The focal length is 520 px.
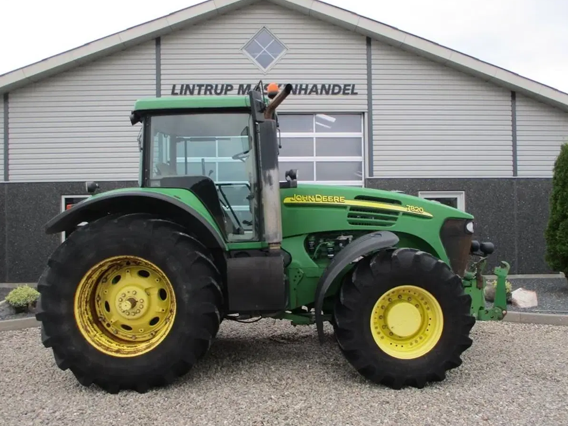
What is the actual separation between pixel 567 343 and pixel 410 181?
18.8 ft

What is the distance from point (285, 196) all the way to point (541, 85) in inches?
323

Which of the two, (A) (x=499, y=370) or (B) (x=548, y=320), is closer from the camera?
(A) (x=499, y=370)

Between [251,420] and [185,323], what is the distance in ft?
3.11

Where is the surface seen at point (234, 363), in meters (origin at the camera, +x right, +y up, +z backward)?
(-0.45, -1.37, -4.72)

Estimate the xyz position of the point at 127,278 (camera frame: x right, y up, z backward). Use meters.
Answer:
(-1.27, -0.53, -4.22)

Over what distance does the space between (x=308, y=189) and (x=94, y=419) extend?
249 cm

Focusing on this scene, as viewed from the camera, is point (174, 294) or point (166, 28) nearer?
point (174, 294)

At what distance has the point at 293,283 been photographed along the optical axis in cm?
449

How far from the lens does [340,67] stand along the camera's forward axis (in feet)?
35.4

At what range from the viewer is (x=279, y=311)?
170 inches

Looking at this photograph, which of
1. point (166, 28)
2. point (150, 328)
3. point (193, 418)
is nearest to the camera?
point (193, 418)

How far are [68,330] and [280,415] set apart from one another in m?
1.77

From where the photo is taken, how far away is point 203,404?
371 cm

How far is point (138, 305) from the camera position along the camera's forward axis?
4156 mm

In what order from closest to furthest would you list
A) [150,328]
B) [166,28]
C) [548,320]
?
[150,328]
[548,320]
[166,28]

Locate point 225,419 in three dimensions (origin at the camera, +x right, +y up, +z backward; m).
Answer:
(-0.39, -1.36, -3.42)

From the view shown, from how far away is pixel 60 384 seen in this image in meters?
4.26

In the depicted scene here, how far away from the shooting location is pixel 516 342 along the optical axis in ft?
17.9

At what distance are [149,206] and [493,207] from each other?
28.1ft

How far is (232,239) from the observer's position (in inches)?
171

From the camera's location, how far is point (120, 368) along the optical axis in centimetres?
397

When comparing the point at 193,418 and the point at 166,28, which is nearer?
the point at 193,418
